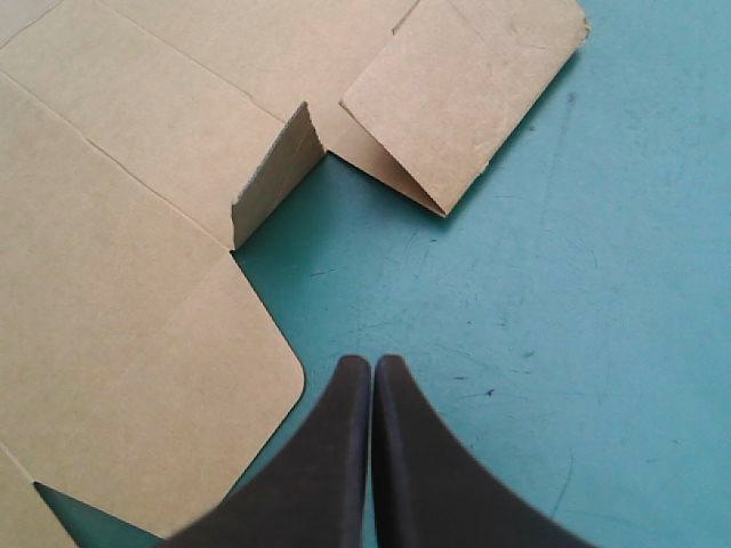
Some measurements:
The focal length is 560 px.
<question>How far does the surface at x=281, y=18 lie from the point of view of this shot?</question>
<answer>449 mm</answer>
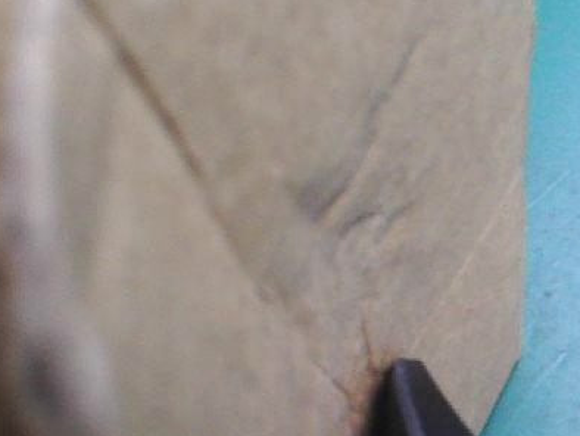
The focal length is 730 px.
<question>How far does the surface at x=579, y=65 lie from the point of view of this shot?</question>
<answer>241 mm</answer>
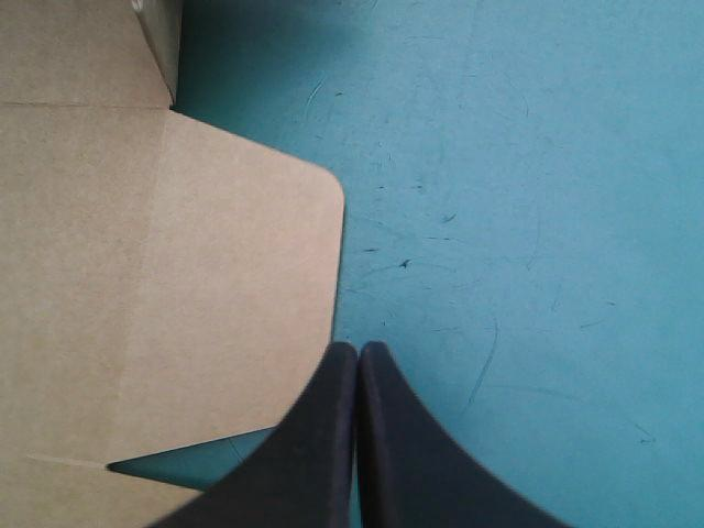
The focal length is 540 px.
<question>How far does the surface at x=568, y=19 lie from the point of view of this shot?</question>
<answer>303 mm</answer>
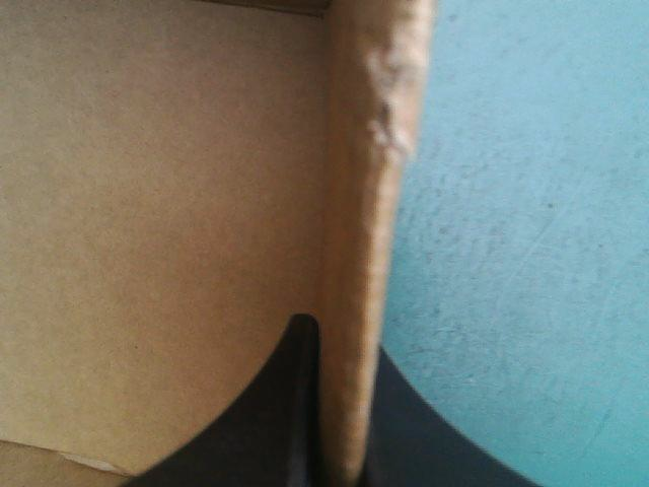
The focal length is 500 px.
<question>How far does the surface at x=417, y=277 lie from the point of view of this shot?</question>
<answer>247 mm</answer>
